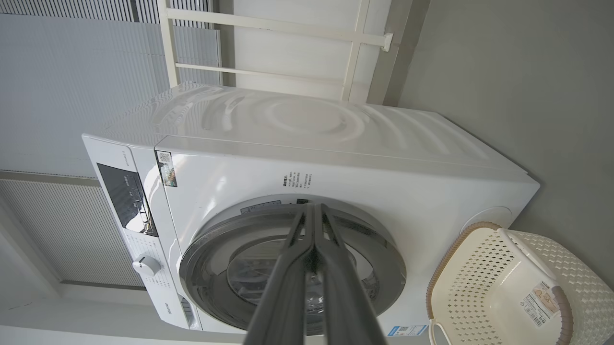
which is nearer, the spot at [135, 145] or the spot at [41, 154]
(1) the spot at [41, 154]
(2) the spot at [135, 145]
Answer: (2) the spot at [135, 145]
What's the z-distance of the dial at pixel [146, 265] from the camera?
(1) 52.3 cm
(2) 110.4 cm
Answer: (1) 52.3 cm
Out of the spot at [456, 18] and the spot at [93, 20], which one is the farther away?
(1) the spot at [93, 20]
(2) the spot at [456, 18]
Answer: (1) the spot at [93, 20]
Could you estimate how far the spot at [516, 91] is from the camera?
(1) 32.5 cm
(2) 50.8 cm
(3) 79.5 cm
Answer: (2) 50.8 cm
